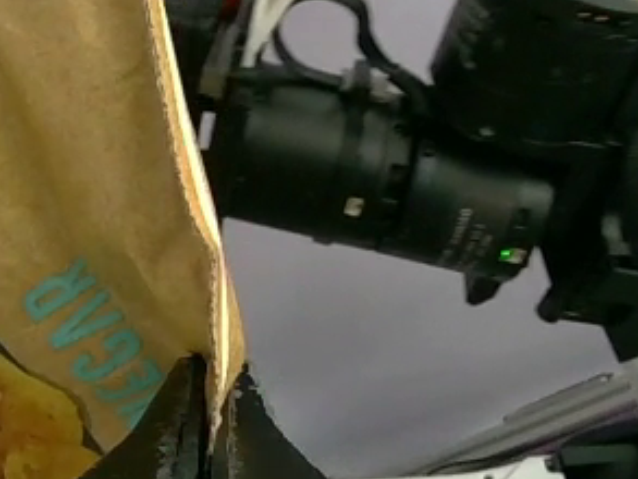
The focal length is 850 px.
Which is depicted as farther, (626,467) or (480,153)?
(626,467)

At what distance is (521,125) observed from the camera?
26.2cm

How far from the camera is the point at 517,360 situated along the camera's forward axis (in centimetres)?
81.0

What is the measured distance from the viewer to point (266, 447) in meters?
0.099

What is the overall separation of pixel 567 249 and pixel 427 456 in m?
0.604

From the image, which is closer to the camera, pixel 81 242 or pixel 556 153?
pixel 81 242

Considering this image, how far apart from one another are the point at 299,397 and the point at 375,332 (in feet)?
0.375

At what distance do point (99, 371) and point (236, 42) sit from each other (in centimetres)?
15.3

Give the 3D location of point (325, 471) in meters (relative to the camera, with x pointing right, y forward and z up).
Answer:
(0.006, 0.909, -0.246)

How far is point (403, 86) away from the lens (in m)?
0.284

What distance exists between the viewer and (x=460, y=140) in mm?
281

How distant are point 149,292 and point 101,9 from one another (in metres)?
0.041

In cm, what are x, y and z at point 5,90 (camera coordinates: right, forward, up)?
(-4.6, 12.2, 2.2)

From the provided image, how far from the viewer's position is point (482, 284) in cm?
32.3

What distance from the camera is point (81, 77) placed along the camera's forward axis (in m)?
0.116

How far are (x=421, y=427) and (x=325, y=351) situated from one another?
0.132m

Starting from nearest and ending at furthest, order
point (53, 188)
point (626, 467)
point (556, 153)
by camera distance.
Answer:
point (53, 188) → point (556, 153) → point (626, 467)

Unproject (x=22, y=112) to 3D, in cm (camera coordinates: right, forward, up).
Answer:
(-4.4, 12.2, 1.9)

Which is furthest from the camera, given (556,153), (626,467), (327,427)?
(327,427)

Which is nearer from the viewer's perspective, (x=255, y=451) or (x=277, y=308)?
(x=255, y=451)

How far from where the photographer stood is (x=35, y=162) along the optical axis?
0.408 ft

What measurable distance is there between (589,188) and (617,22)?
69 millimetres

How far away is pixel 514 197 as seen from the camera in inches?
11.11
